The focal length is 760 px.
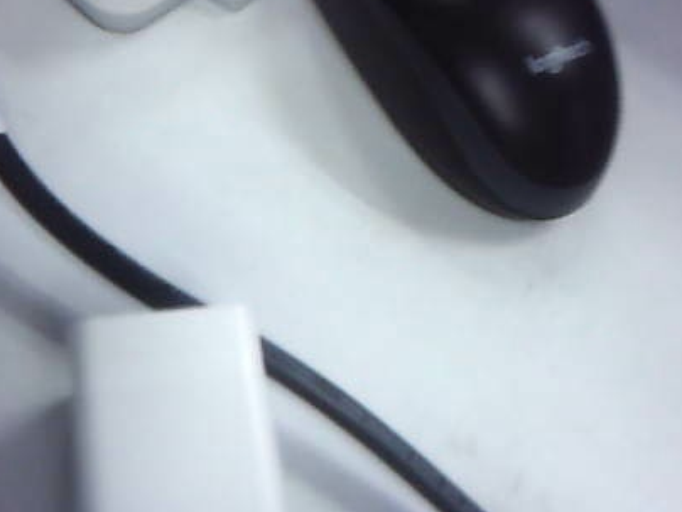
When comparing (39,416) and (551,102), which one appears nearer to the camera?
(39,416)

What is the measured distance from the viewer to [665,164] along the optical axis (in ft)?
0.77

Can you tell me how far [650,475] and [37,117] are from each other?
0.17 m

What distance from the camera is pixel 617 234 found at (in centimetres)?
21.8

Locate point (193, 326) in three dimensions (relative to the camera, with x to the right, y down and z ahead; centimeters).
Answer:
(-2.4, 1.2, 12.3)

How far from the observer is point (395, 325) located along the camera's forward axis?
18.5cm

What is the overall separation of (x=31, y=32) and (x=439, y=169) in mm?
110

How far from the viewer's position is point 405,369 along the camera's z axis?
0.18 meters

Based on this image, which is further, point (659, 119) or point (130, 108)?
point (659, 119)

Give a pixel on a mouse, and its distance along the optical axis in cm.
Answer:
[465, 41], 18.5 cm

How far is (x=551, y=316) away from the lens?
200 millimetres

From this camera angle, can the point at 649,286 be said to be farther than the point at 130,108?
Yes

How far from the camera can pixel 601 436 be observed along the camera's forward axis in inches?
7.43

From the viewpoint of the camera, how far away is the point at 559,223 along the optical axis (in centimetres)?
21.3

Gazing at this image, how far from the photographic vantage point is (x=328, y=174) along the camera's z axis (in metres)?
0.20

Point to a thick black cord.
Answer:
(324, 397)

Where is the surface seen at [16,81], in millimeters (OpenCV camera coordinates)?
(-79, -42, 181)

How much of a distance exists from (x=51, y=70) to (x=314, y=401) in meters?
0.10

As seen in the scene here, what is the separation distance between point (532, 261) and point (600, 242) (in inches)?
0.89
